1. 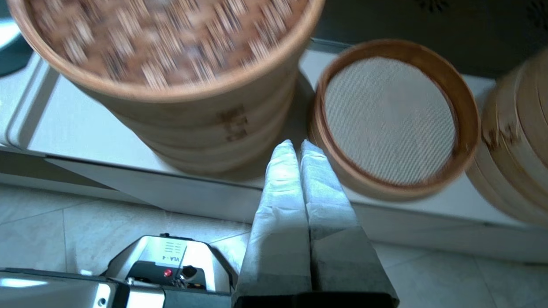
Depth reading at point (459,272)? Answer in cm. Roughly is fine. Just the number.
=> 120
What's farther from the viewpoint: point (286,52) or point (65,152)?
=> point (65,152)
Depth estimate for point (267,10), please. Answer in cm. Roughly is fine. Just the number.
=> 26
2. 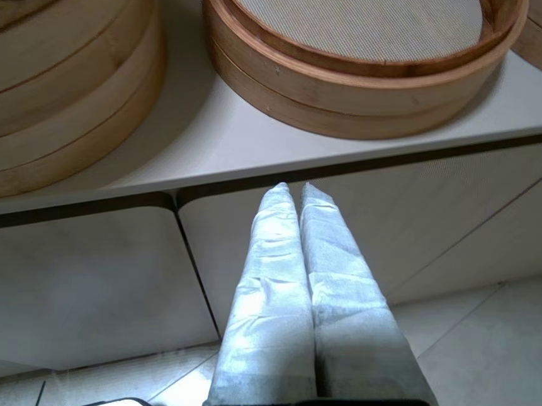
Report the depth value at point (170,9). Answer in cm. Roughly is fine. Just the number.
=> 38
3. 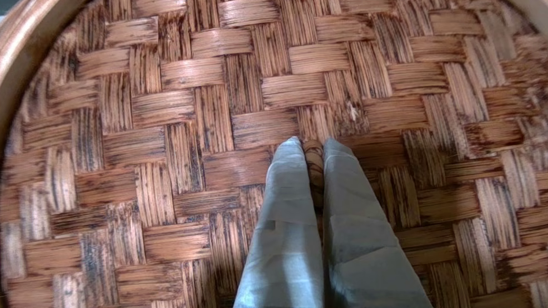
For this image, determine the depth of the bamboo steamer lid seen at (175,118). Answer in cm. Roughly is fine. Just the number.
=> 14
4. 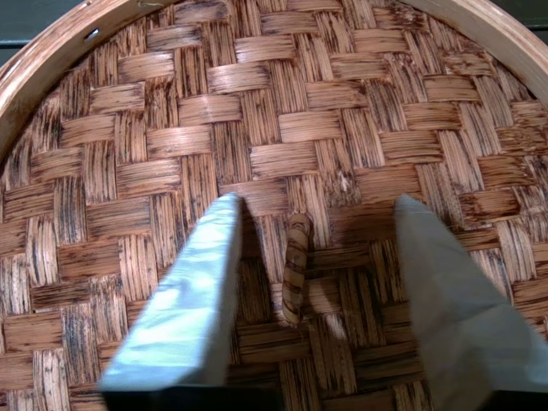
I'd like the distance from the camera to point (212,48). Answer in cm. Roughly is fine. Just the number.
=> 15
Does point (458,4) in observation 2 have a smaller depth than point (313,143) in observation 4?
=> No
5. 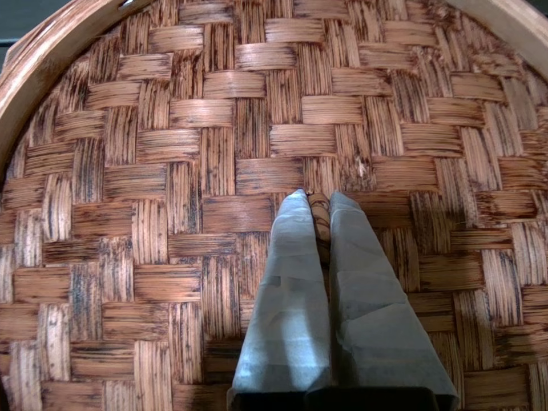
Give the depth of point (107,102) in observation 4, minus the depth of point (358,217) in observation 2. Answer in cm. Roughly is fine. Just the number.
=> -29
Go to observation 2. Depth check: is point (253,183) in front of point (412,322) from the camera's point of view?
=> Yes
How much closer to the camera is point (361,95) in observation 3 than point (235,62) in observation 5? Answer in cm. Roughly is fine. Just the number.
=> 2
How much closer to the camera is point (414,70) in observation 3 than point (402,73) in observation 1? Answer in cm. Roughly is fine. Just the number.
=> 35
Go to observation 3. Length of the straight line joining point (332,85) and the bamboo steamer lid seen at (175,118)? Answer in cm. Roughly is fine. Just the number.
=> 6
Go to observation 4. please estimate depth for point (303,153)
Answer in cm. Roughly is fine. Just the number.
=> 15
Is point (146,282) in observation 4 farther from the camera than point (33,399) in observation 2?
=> No
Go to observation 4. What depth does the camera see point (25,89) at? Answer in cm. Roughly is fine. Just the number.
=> 14
